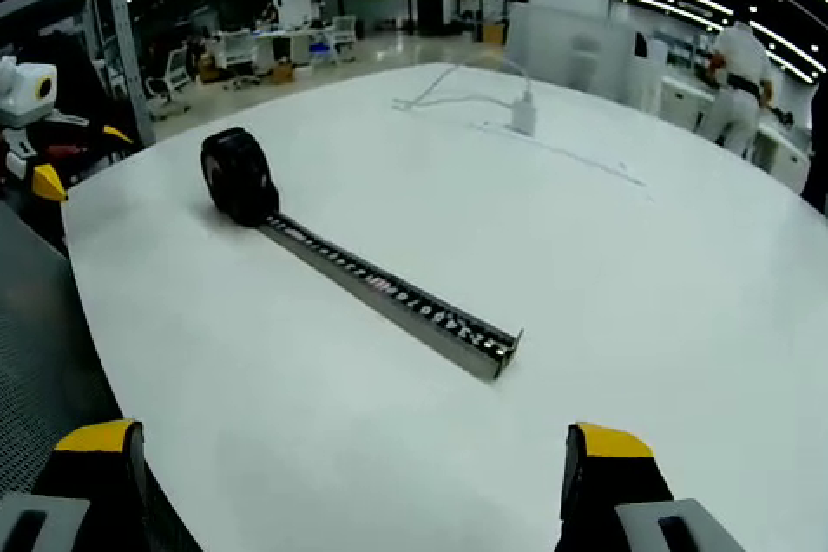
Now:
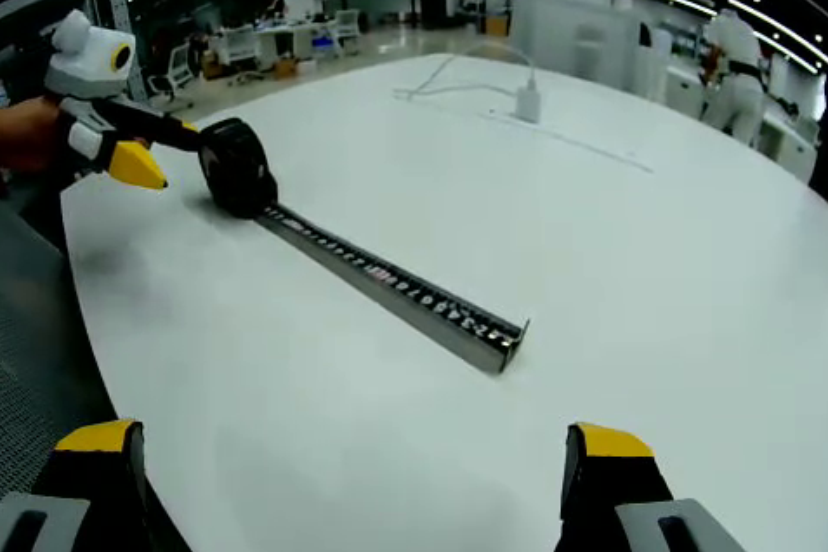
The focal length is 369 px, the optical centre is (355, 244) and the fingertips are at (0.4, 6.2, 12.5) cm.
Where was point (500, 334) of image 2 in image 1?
[495, 343]
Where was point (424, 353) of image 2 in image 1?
[421, 360]
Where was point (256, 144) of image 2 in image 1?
[258, 154]
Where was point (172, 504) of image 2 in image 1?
[177, 501]
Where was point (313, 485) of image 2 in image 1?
[316, 485]
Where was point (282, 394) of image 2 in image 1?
[285, 398]
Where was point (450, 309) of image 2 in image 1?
[447, 319]
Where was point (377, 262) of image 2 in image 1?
[377, 273]
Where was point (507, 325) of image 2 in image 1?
[502, 334]
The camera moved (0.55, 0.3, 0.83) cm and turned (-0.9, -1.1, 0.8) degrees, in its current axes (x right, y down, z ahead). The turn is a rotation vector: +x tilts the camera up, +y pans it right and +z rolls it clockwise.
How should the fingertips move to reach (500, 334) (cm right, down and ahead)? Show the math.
Same point in image 1: (495, 343)
Lens distortion: small
Without the rotation = (495, 343) rotated by (0.9, 1.1, -0.8) degrees = (504, 336)
Parallax in x = 504 - 500 = 4 px, too small to triangulate
Depth by eye ~ 18.9 cm
Right of the camera ~ 8.1 cm
Down from the camera ~ 5.0 cm
From the fingertips = (right, down, depth) - fingertips = (8.1, 5.0, 18.9) - (0.4, 6.2, 12.5) = (7.7, -1.2, 6.4) cm
Would closing now pinch that exact spot? no
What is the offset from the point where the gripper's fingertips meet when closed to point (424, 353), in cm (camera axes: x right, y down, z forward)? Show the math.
Same point in image 1: (421, 360)
Lens distortion: small
Without the rotation = (421, 360) rotated by (0.9, 1.1, -0.8) degrees = (430, 353)
Parallax in x = 430 - 424 = 6 px, too small to triangulate
Depth by eye ~ 19.9 cm
Right of the camera ~ 3.9 cm
Down from the camera ~ 6.1 cm
From the fingertips = (right, down, depth) - fingertips = (3.9, 6.1, 19.9) - (0.4, 6.2, 12.5) = (3.5, -0.1, 7.4) cm
Would closing now pinch that exact spot? no
